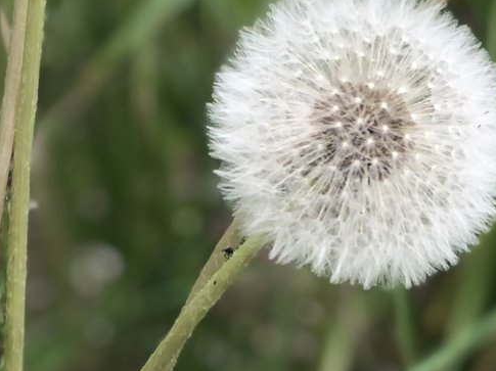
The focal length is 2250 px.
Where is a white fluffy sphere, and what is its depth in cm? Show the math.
Pixel: (363, 134)
Edge pixels: (246, 30), (477, 238)
Size in pixels = √((477 − 246)² + (238 − 30)²) = 311 px
Real size ≈ 4.5 cm
Depth = focal length × real size ÷ size in pixels = 2250 × 4.5 ÷ 311 = 32.6 cm
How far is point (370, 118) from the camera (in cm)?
32.7
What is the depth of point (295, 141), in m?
0.323
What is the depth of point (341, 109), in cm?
32.7
